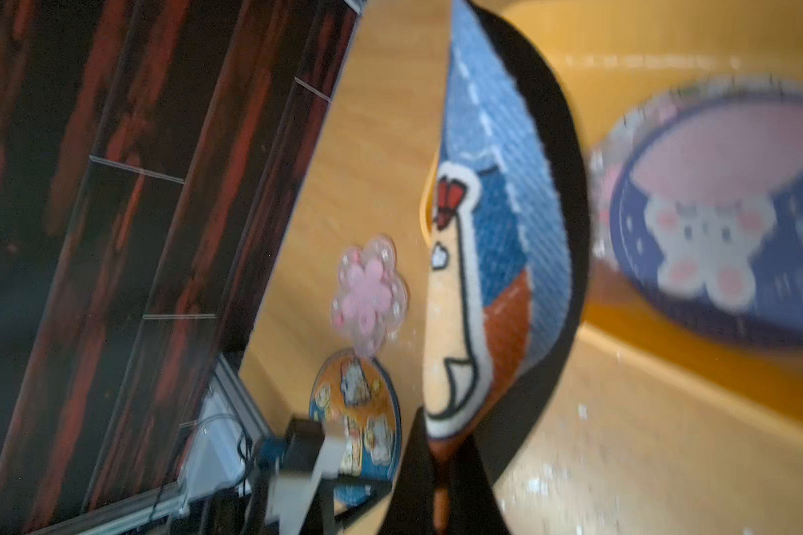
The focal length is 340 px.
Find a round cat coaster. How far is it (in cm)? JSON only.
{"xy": [759, 195], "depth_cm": 23.7}
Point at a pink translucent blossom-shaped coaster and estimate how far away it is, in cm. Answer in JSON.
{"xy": [370, 305], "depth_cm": 46.6}
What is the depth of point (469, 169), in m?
0.071
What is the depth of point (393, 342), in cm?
43.1
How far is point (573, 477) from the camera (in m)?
0.290
